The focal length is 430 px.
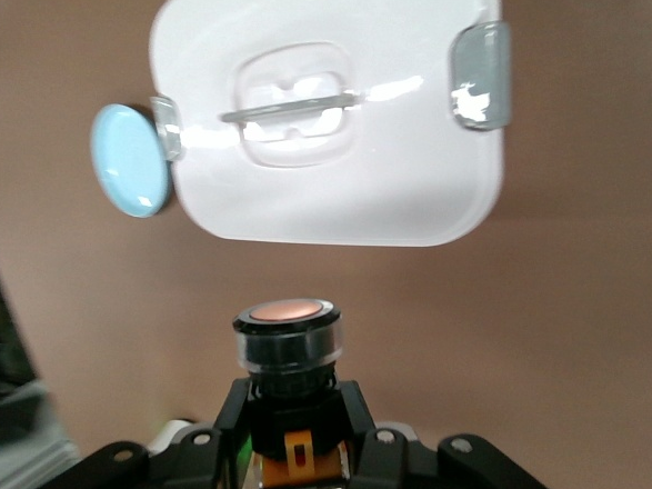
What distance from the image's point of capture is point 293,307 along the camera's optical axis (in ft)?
0.506

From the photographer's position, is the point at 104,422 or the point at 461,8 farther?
the point at 104,422

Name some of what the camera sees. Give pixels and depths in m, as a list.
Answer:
- switch (287, 349): 0.132 m

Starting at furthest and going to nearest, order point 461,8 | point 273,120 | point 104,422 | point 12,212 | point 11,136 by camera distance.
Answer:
point 104,422, point 12,212, point 11,136, point 273,120, point 461,8

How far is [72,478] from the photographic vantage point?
0.100 m

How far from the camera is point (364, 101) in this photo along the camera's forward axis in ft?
1.097

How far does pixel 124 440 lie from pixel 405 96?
1124 mm

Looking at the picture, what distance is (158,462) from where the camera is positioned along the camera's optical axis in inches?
4.48

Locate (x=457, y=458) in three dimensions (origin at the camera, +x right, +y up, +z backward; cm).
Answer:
(3.2, -5.2, -10.3)

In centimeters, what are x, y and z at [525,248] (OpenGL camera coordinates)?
(20.9, -0.4, -44.7)

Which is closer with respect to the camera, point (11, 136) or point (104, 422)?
point (11, 136)

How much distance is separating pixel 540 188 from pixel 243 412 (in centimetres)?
38.7

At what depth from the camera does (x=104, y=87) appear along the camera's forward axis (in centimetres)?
71.8

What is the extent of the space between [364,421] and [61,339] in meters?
1.205

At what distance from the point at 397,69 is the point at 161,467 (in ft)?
0.954

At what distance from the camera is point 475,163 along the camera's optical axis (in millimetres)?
304

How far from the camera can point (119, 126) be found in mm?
709

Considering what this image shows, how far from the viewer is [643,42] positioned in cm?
35.2
